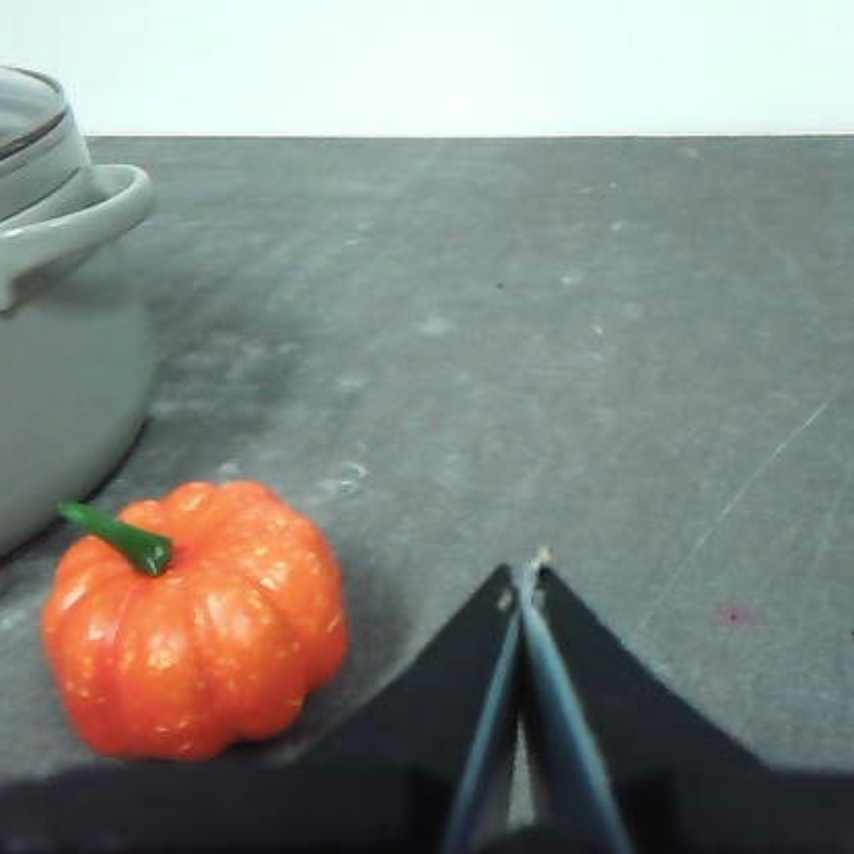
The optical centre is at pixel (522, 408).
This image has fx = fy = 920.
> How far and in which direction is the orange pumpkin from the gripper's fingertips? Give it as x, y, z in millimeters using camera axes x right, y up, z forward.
(-85, -28, 105)
